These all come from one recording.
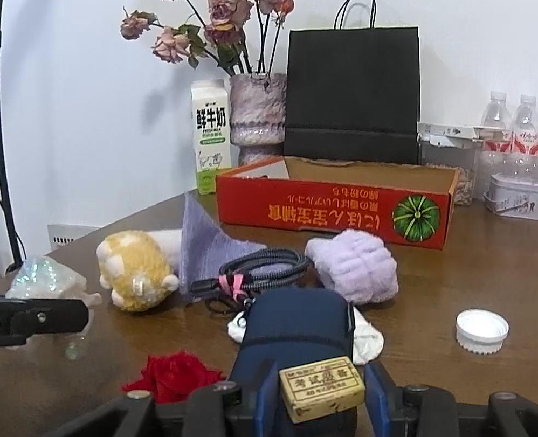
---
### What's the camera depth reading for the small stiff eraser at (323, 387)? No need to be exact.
5 inches

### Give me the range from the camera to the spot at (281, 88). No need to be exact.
30 inches

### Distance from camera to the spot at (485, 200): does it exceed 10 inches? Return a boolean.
true

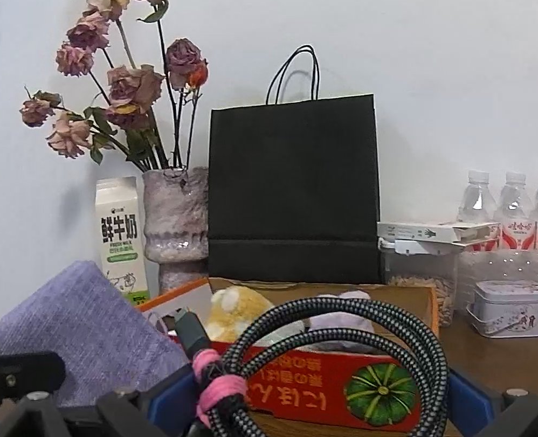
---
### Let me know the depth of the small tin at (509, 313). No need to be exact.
17 inches

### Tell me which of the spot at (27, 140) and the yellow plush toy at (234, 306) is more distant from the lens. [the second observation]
the spot at (27, 140)

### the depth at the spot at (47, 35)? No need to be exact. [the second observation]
33 inches

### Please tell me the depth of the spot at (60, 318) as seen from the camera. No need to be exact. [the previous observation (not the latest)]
6 inches

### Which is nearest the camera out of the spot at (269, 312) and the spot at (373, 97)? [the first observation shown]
the spot at (269, 312)

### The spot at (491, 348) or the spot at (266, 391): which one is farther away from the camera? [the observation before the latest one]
the spot at (491, 348)

